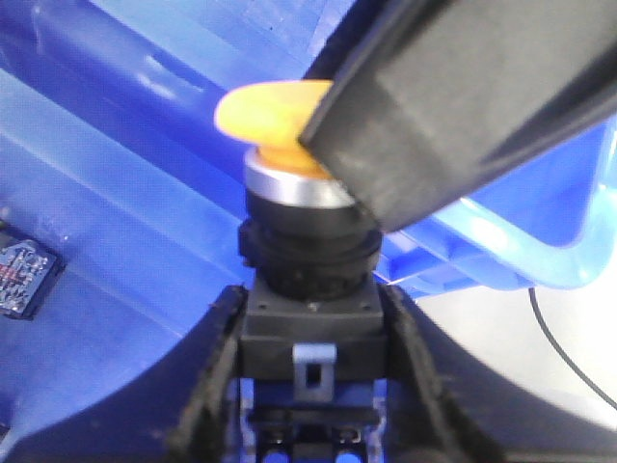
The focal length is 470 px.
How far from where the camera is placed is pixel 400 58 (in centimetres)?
8.0

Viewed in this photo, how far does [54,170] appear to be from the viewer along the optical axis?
12.3 cm

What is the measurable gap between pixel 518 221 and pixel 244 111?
0.524ft

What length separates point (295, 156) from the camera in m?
0.09

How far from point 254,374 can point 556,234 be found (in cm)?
13.4

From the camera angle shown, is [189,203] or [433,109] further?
[189,203]

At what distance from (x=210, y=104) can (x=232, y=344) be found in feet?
0.29

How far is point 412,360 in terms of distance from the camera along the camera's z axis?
84 millimetres

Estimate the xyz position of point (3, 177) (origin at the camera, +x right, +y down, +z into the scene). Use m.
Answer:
(-0.112, -0.013, 0.176)

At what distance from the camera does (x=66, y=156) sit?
0.12 meters

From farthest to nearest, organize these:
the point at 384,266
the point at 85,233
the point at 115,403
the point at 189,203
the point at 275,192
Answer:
the point at 384,266 > the point at 85,233 > the point at 189,203 > the point at 275,192 > the point at 115,403

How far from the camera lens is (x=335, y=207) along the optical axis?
0.303 ft

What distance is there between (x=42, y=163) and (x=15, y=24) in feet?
0.26

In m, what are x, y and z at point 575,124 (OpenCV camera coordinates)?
(0.047, -0.015, 0.085)

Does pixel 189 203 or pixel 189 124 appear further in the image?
pixel 189 124

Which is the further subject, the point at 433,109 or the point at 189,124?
the point at 189,124

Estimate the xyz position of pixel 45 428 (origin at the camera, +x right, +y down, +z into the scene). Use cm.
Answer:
(-3.4, 2.8, 6.2)

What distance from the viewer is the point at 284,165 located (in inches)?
3.67

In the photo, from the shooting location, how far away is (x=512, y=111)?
8.3cm

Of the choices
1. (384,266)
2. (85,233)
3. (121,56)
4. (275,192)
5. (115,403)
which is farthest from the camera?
(384,266)

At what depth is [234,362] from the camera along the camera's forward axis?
9.5 cm

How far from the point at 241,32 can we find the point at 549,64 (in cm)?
29.9
